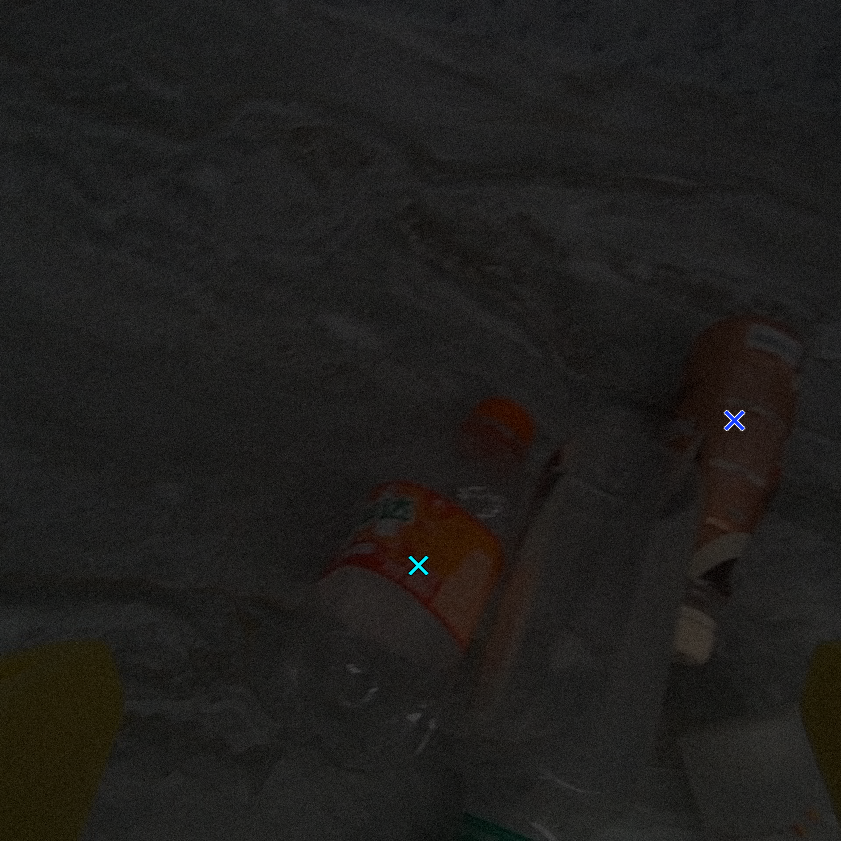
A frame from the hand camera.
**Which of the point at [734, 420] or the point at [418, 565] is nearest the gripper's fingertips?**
point at [418, 565]

